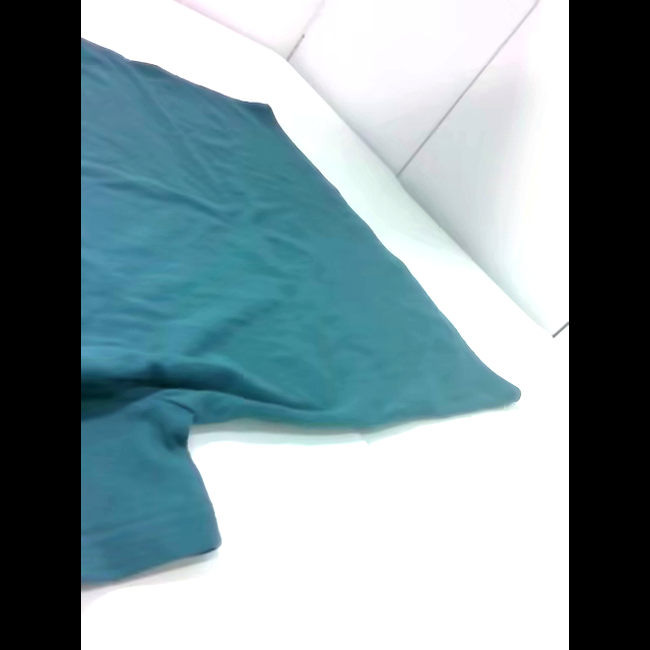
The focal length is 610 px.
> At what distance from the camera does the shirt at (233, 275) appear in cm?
48 cm
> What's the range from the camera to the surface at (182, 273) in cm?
44 cm
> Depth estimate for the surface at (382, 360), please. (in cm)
52 cm
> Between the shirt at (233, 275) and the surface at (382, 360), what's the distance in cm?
15 cm
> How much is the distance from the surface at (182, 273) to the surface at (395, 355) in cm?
21 cm
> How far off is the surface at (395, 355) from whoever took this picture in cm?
55 cm
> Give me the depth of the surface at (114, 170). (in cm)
49 cm
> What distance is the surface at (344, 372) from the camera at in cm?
47 cm
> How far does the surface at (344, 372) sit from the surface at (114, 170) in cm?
24 cm
